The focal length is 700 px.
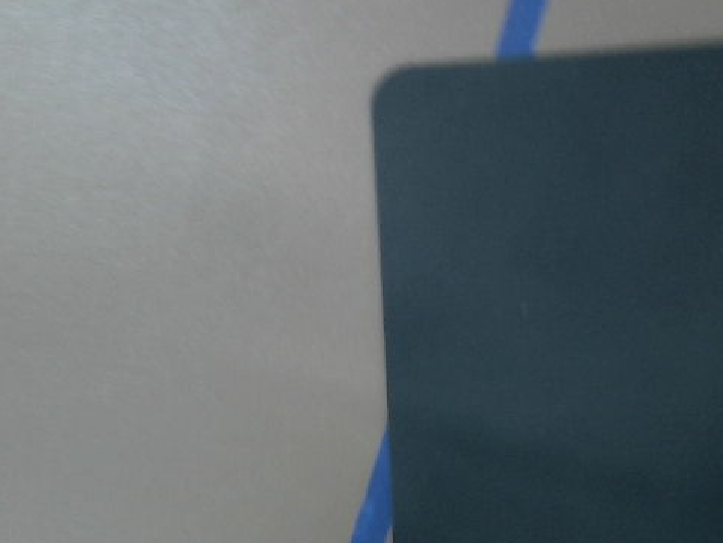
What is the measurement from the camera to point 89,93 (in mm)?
226

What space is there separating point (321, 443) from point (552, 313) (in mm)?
83

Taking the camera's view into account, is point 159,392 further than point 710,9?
Yes

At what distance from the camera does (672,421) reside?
0.656ft

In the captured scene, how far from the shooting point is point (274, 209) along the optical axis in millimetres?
219

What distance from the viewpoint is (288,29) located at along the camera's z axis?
0.708 feet

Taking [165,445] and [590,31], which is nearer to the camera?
[590,31]

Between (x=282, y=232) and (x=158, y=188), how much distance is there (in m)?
0.04

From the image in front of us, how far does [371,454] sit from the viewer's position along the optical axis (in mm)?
219

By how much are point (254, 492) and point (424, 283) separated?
0.09 m

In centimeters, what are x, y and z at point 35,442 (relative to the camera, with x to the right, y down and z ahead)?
(-10.9, 5.8, 23.7)

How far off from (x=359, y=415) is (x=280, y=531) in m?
0.05

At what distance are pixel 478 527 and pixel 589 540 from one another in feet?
0.11

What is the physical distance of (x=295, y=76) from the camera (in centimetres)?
21.6

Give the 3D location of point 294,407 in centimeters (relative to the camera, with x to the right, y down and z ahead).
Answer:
(-2.1, 4.3, 22.3)

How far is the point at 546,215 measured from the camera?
205mm

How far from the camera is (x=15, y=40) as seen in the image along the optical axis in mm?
228

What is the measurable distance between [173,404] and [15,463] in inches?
2.39

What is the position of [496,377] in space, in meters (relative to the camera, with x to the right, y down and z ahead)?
(0.041, 0.032, 0.210)

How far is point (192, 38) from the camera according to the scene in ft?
0.72

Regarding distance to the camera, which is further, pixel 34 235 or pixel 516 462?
pixel 34 235
